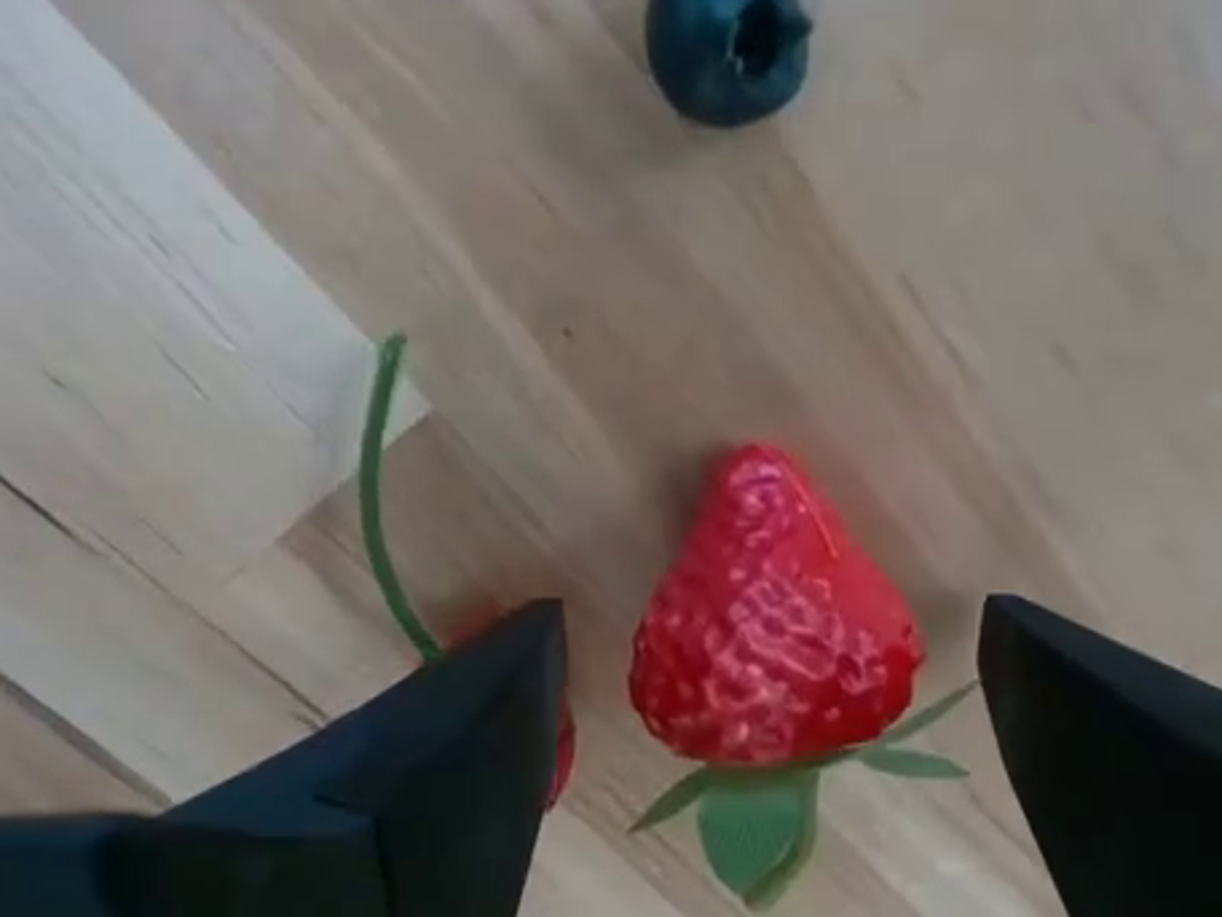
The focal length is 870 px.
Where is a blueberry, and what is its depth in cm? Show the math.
Location: (727, 49)
Edge pixels: (649, 64), (805, 64)
Apparent size = 805 - 649 = 156 px
Physical size ~ 1.4 cm
Distance from the camera = focal length * physical size / apparent size = 870 * 1.4 / 156 = 7.8 cm
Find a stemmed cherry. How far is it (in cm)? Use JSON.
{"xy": [371, 497], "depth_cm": 11.3}
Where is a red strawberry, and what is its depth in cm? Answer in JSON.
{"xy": [765, 591], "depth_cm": 9.5}
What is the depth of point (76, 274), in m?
0.102
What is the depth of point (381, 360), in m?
0.104
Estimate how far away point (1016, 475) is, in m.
0.104
